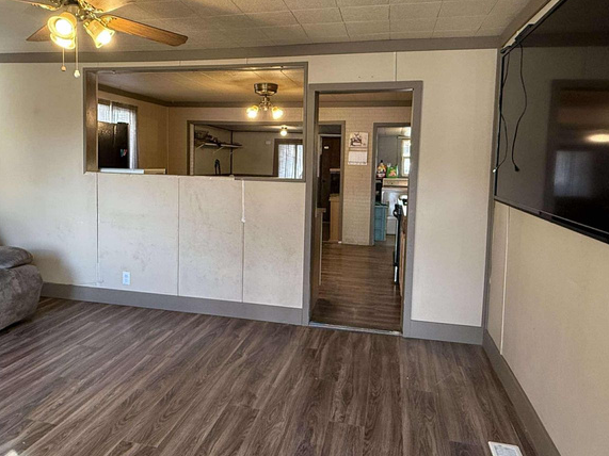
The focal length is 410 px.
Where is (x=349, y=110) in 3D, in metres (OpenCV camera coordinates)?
(0.72, -1.98, 6.63)

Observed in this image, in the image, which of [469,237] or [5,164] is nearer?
[469,237]

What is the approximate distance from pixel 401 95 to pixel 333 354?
3985mm

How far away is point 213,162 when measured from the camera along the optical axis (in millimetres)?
8721

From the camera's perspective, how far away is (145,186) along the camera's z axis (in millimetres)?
4094

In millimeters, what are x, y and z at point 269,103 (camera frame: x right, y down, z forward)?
(-531, -1860, 5872)

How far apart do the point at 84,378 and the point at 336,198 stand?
17.7 ft

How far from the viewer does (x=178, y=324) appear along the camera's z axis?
3.88m

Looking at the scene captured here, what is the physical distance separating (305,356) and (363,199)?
4.20 meters

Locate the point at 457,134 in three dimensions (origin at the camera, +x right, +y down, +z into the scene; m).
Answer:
(1.28, -0.81, 3.46)

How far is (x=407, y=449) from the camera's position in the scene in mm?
2320

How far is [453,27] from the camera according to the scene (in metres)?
3.08

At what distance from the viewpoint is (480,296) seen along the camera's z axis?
3632 millimetres

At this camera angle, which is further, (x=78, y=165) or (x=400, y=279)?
(x=400, y=279)

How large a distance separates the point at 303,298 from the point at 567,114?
271cm

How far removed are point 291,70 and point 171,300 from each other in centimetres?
270

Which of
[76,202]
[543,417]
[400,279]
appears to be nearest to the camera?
[543,417]

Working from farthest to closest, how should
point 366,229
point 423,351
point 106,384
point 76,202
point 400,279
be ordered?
point 366,229 → point 400,279 → point 76,202 → point 423,351 → point 106,384

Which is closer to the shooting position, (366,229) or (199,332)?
(199,332)

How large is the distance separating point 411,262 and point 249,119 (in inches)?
181

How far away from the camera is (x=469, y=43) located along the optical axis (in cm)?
331

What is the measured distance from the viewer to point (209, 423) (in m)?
2.45

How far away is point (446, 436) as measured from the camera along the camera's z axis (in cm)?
244
